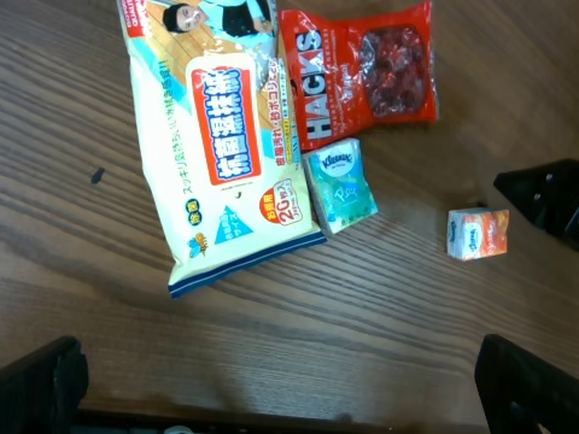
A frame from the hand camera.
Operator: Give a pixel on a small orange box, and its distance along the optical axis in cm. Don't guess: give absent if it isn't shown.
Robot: (x=478, y=232), 43.3 centimeters
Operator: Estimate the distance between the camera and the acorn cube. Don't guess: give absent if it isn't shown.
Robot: absent
